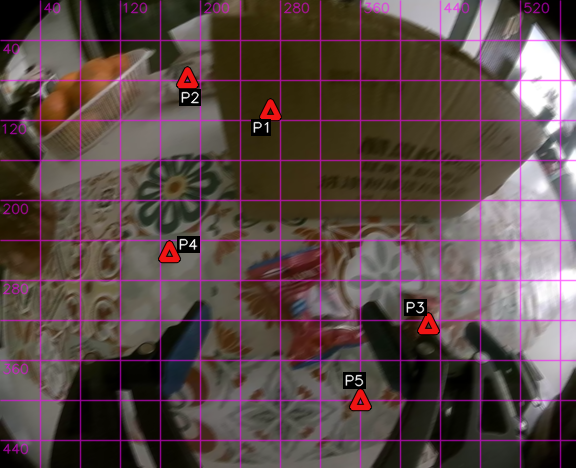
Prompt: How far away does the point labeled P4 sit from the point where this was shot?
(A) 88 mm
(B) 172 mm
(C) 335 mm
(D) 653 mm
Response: B

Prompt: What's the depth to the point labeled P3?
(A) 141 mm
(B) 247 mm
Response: A

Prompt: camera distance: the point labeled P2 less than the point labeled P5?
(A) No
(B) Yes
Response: A

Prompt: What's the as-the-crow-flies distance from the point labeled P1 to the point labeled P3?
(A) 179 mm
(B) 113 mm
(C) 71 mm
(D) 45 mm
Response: A

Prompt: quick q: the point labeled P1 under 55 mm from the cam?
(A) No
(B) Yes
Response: A

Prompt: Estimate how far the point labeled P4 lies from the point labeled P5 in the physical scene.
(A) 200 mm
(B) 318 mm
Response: A

